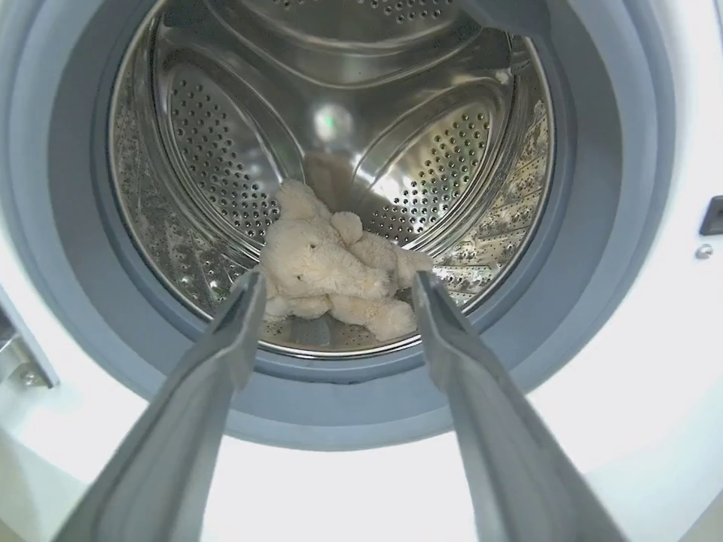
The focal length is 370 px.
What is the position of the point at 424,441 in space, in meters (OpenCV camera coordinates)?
(0.046, 0.128, 0.278)

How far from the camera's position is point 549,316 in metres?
0.23

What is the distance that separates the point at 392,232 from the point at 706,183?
443mm

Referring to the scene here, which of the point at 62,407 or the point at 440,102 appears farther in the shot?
the point at 440,102

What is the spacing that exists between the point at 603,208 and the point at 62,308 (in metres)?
0.30

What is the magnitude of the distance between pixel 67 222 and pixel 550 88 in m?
0.29

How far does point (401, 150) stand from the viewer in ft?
1.82

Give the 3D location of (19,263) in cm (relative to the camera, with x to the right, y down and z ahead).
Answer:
(-18.5, -0.4, 18.4)

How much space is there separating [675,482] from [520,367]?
18.7 cm

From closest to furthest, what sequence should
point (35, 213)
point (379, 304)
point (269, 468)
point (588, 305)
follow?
point (35, 213), point (588, 305), point (269, 468), point (379, 304)

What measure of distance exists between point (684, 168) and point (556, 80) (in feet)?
0.26

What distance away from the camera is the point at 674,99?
16.2 cm

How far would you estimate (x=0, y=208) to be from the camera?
0.17 metres

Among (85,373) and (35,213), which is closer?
(35,213)

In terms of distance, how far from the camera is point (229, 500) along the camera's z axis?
29.0 cm

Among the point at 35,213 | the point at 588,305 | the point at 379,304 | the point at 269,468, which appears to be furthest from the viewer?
the point at 379,304

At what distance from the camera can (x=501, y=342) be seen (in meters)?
0.26

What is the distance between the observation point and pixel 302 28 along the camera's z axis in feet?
1.50

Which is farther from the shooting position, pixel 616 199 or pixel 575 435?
pixel 575 435

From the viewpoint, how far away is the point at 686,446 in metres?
0.26

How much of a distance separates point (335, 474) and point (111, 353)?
189 mm

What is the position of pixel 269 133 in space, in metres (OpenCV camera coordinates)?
(-0.135, -0.198, 0.518)

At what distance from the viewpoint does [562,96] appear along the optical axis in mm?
209
